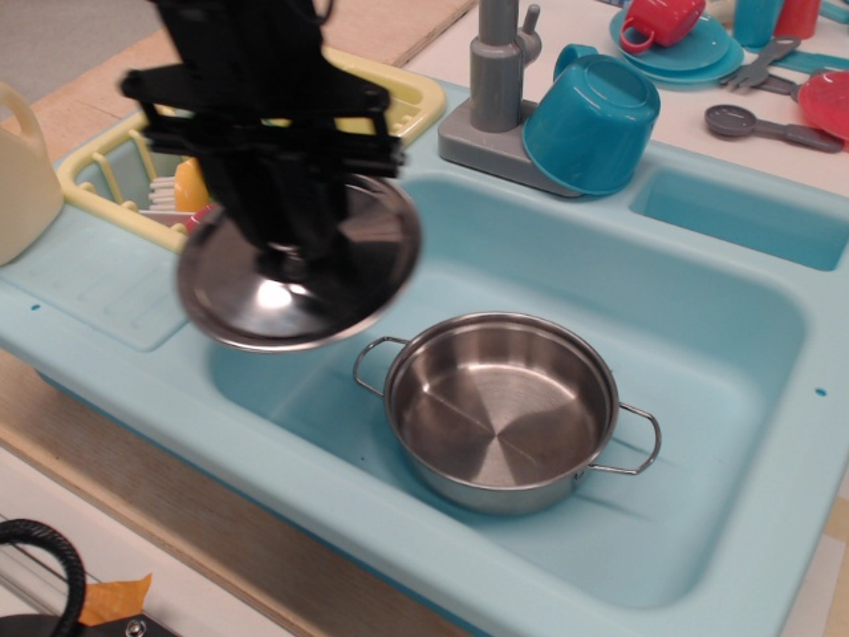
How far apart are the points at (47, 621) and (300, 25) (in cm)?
21.4
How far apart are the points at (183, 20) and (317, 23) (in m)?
0.052
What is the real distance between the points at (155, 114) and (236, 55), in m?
0.062
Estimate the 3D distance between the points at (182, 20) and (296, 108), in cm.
4.2
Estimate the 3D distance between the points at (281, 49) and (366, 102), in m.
0.034
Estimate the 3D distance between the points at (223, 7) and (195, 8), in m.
0.010
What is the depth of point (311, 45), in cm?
27.8
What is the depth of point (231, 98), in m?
0.262
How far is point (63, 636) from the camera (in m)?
0.261
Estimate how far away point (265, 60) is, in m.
0.254
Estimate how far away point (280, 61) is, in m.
0.262
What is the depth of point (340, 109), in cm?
25.5
